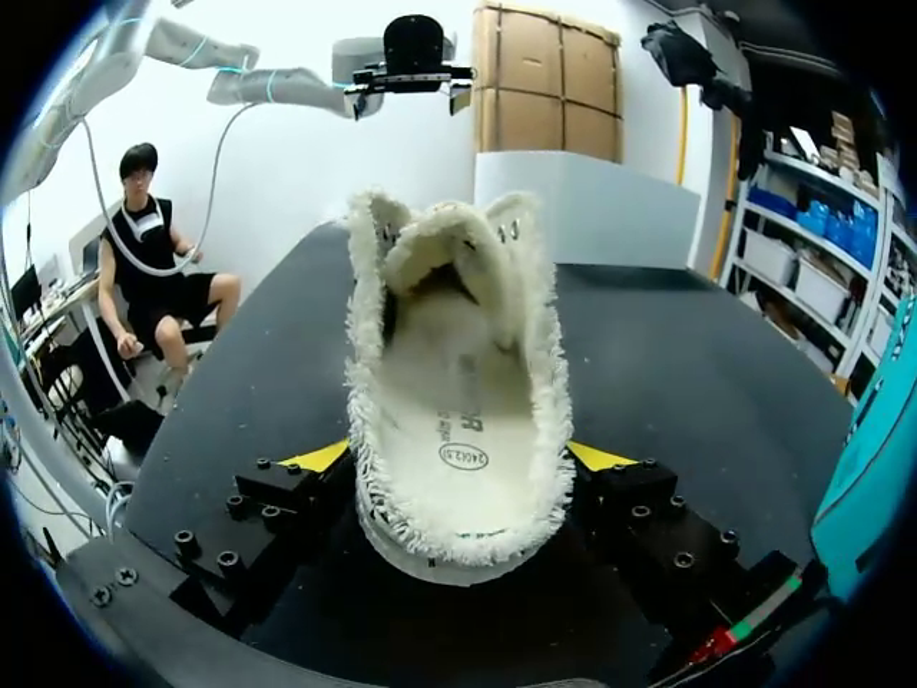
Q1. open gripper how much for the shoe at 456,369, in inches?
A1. 2.8 inches

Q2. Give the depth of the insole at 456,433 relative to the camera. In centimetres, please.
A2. 10.8 centimetres

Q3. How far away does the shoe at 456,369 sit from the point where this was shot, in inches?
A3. 5.2 inches

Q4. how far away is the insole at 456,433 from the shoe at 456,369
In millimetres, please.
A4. 33 millimetres

